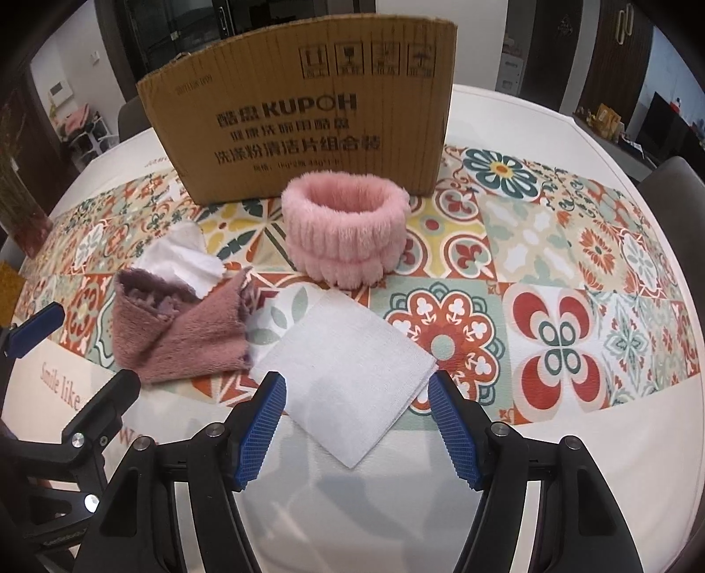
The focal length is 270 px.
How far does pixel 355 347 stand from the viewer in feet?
0.510

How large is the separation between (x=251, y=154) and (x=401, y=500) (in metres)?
0.255

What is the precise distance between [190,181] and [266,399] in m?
0.218

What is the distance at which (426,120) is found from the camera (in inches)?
5.84

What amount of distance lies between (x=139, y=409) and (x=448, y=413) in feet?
0.674

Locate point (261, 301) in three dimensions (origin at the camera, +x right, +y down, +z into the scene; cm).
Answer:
(-6.5, -0.2, 17.8)

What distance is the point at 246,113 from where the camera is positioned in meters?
0.145

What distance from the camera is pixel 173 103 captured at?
0.408 ft

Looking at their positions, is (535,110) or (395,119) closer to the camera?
(395,119)

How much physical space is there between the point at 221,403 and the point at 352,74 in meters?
0.218

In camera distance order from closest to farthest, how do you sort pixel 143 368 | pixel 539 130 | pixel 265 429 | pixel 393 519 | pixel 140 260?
pixel 265 429 → pixel 393 519 → pixel 143 368 → pixel 140 260 → pixel 539 130

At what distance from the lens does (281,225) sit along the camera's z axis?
20.9 centimetres

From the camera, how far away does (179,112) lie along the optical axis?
0.133m

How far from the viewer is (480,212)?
208 mm

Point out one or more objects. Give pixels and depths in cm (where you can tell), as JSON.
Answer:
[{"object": "cardboard box", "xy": [308, 110], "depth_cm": 14.7}, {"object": "pink plush bands", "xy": [346, 232]}, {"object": "patterned tablecloth", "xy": [573, 318], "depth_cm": 15.8}, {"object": "folded white cloth", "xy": [347, 378], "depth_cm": 14.7}]

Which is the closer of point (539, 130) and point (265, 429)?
point (265, 429)

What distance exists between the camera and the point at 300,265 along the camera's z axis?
0.567ft

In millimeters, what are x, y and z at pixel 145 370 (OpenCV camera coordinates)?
(-144, 46, 139)
